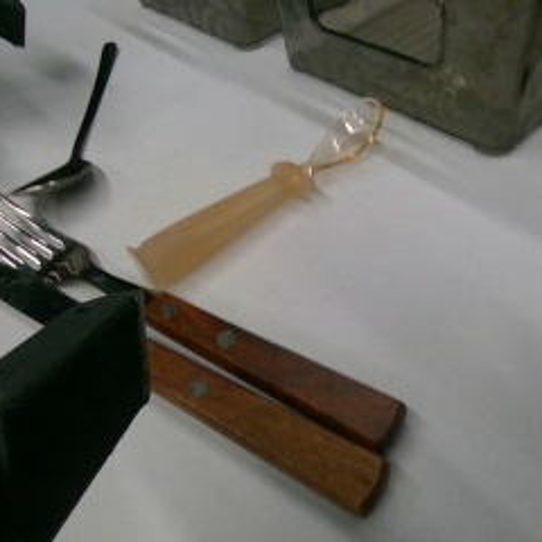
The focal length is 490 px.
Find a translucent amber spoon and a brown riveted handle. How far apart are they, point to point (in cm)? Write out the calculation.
Translucent amber spoon: pixel (186, 242), depth ≈ 18.9 cm
Brown riveted handle: pixel (342, 403), depth ≈ 14.0 cm
Difference in the image plane ≈ 7.6 cm
Depth difference = 18.9 - 14.0 = 4.9 cm
Straight-line distance = √(difference in the image plane² + depth difference²) = √(7.6² + 4.9²) = 9.0 cm
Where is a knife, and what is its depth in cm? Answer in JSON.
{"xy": [328, 464], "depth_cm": 12.9}
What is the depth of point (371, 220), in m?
0.199
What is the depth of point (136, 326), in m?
0.082
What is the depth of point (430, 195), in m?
0.204
